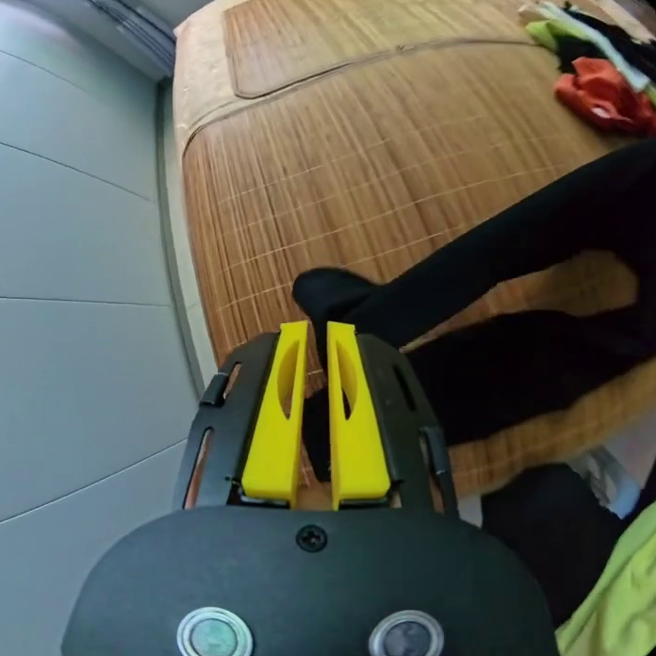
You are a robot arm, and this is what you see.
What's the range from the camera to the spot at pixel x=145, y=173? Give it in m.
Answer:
1.090 metres
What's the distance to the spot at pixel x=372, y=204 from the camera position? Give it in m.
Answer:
0.383 metres
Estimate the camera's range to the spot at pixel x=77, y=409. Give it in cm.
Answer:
56.8 centimetres
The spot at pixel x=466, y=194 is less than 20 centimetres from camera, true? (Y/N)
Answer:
N
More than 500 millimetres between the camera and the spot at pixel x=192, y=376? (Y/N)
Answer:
Y
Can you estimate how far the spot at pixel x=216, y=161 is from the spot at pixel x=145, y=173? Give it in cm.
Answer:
115.2 centimetres
